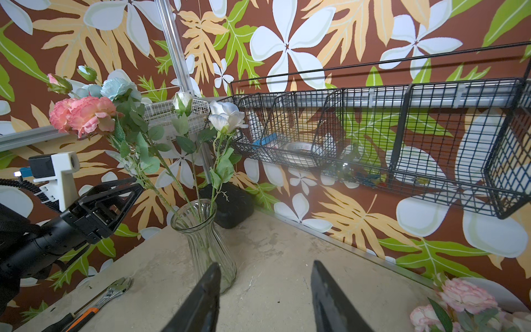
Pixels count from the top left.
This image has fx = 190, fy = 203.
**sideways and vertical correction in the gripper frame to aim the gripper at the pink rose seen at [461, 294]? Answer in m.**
Right: 0.327 metres / down: 0.229 metres.

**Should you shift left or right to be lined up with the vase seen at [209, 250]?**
Left.

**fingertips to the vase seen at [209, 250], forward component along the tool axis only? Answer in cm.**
23.2 centimetres.

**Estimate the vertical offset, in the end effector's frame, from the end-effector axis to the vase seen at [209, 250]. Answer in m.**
Down: 0.259 metres.

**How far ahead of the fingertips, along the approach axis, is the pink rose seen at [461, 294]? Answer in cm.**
12.8 centimetres.

